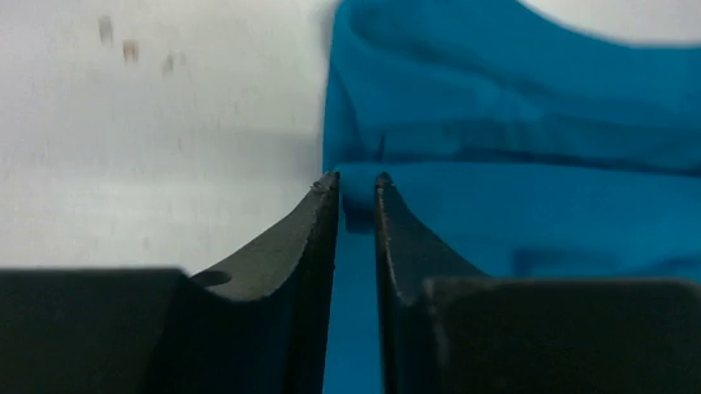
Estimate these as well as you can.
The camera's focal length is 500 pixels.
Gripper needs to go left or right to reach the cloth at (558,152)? right
